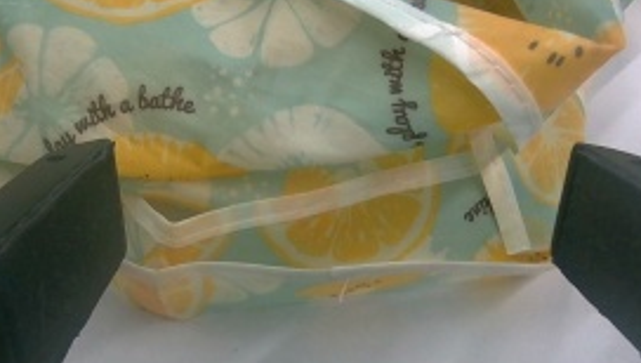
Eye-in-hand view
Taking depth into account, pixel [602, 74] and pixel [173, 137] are 17.6 cm apart.
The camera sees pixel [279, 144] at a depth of 11.9 cm.
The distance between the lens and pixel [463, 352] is 13.3 cm.
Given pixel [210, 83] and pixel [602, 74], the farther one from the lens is pixel [602, 74].
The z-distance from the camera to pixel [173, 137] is 11.8 cm.
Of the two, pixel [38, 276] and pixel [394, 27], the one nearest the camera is pixel [38, 276].
